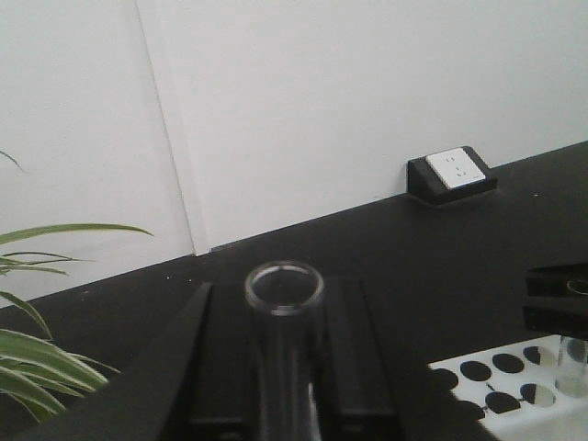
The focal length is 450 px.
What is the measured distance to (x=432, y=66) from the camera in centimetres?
85.7

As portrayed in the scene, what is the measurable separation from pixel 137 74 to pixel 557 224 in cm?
69.8

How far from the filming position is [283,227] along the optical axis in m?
0.845

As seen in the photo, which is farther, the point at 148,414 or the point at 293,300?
the point at 293,300

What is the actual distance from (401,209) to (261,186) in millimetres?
271

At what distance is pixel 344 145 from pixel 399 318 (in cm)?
36.4

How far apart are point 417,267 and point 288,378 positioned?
2.017ft

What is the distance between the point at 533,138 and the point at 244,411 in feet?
3.643

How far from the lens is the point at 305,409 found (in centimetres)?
9.6

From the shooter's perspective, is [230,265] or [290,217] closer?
[230,265]

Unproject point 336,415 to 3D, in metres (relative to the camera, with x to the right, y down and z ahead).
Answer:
(0.008, 0.034, 0.073)

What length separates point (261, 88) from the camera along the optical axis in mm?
746

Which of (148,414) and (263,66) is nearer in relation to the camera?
(148,414)

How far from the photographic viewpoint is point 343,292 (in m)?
0.104

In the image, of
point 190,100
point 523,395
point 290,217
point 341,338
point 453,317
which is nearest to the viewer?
point 341,338

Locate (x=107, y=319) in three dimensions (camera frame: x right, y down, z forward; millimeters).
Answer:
(-253, 167, 647)

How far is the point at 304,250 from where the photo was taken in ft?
2.490

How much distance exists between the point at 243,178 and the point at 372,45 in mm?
325

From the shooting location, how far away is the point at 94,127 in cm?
66.5

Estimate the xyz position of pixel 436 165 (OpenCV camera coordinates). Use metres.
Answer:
(0.294, -0.070, 0.889)

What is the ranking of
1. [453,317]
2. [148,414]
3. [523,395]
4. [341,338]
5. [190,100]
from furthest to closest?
[190,100] → [453,317] → [523,395] → [341,338] → [148,414]

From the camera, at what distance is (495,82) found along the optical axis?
36.42 inches

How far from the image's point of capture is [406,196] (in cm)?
91.6
